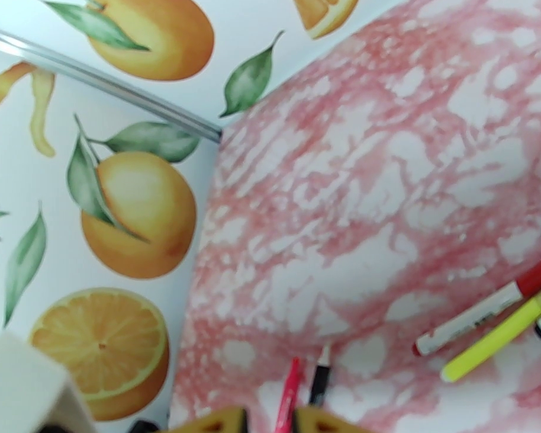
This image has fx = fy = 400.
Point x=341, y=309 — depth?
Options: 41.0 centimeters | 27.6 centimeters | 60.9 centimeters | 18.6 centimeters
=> 41.0 centimeters
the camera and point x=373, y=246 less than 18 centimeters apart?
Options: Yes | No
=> No
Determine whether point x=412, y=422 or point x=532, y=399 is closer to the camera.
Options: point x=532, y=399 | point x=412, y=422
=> point x=532, y=399
